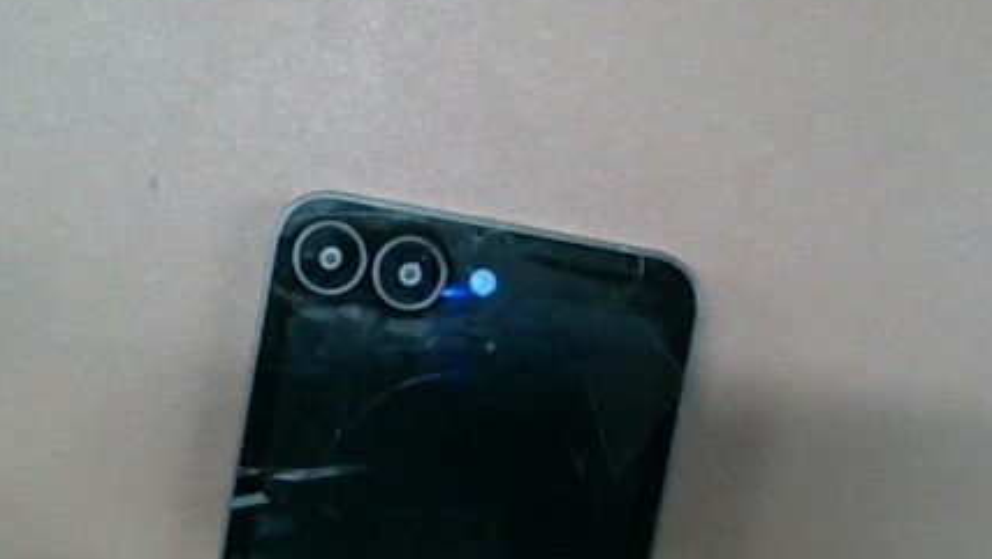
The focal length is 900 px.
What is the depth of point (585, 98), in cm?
16.0
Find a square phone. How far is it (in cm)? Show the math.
Pixel: (464, 404)
Edge pixels: (247, 423), (660, 498)
Span in pixels = sqrt((660 - 247)^2 + (498 - 423)^2) = 420 px
True span: about 7.3 cm
Depth = focal length * true span / span in pixels = 900 * 7.3 / 420 = 15.6 cm
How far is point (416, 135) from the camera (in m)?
0.16
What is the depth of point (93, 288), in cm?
16.2
